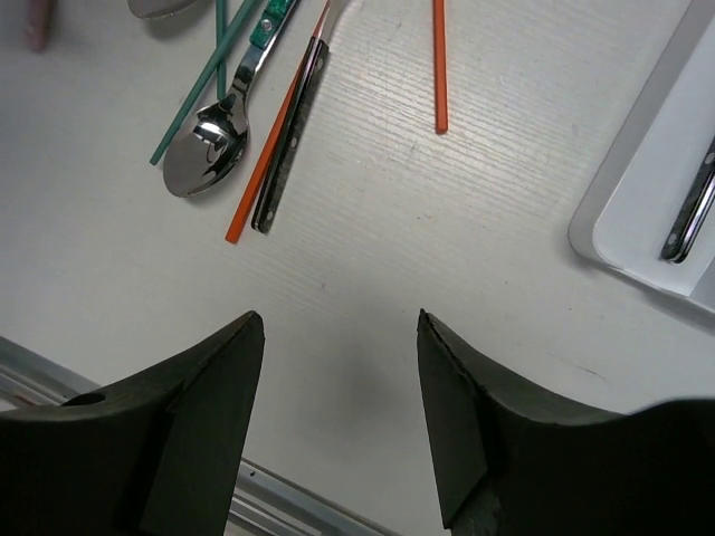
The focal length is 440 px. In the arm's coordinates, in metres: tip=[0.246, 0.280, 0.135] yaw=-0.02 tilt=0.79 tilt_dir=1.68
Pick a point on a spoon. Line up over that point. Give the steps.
Spoon: at (203, 149)
Where the gripper would land: (373, 281)
Offset right in the picture ~ -0.095 m
Offset up in the picture ~ 0.077 m
Picture right, in the arm's axes = (cos(yaw), sin(yaw)) = (cos(-0.02), sin(-0.02)) = (1.000, -0.020)
Picture up, in the arm's axes = (-sin(yaw), cos(yaw)) = (0.020, 1.000)
Move = offset right * picture right + offset up * picture up = -0.095 * (1.000, -0.020) + 0.077 * (0.020, 1.000) = (-0.093, 0.079) m
New position = tip + move = (0.246, 0.280) + (-0.093, 0.079) = (0.153, 0.359) m
Distance to move = sqrt((-0.093)**2 + 0.079**2) = 0.122 m
Lined up before moving (within 0.02 m)? 0.122 >= 0.02, so no
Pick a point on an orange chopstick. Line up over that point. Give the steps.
Orange chopstick: at (270, 151)
Where the gripper would land: (373, 281)
Offset right in the picture ~ -0.063 m
Offset up in the picture ~ 0.079 m
Picture right, in the arm's axes = (cos(yaw), sin(yaw)) = (cos(-0.02), sin(-0.02)) = (1.000, -0.020)
Picture up, in the arm's axes = (-sin(yaw), cos(yaw)) = (0.020, 1.000)
Move = offset right * picture right + offset up * picture up = -0.063 * (1.000, -0.020) + 0.079 * (0.020, 1.000) = (-0.061, 0.080) m
New position = tip + move = (0.246, 0.280) + (-0.061, 0.080) = (0.185, 0.360) m
Distance to move = sqrt((-0.061)**2 + 0.080**2) = 0.101 m
Lined up before moving (within 0.02 m)? 0.101 >= 0.02, so no
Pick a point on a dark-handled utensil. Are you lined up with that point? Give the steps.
Dark-handled utensil: at (292, 139)
Where the gripper would land: (373, 281)
Offset right in the picture ~ -0.048 m
Offset up in the picture ~ 0.084 m
Picture right, in the arm's axes = (cos(yaw), sin(yaw)) = (cos(-0.02), sin(-0.02)) = (1.000, -0.020)
Picture up, in the arm's axes = (-sin(yaw), cos(yaw)) = (0.020, 1.000)
Move = offset right * picture right + offset up * picture up = -0.048 * (1.000, -0.020) + 0.084 * (0.020, 1.000) = (-0.046, 0.085) m
New position = tip + move = (0.246, 0.280) + (-0.046, 0.085) = (0.200, 0.365) m
Distance to move = sqrt((-0.046)**2 + 0.085**2) = 0.097 m
Lined up (within 0.02 m)? 0.097 >= 0.02, so no
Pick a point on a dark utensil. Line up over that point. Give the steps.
Dark utensil: at (693, 206)
Where the gripper would land: (373, 281)
Offset right in the picture ~ 0.175 m
Offset up in the picture ~ 0.047 m
Picture right, in the arm's axes = (cos(yaw), sin(yaw)) = (cos(-0.02), sin(-0.02)) = (1.000, -0.020)
Picture up, in the arm's axes = (-sin(yaw), cos(yaw)) = (0.020, 1.000)
Move = offset right * picture right + offset up * picture up = 0.175 * (1.000, -0.020) + 0.047 * (0.020, 1.000) = (0.176, 0.043) m
New position = tip + move = (0.246, 0.280) + (0.176, 0.043) = (0.422, 0.323) m
Distance to move = sqrt(0.176**2 + 0.043**2) = 0.181 m
Lined up before moving (within 0.02 m)? 0.181 >= 0.02, so no
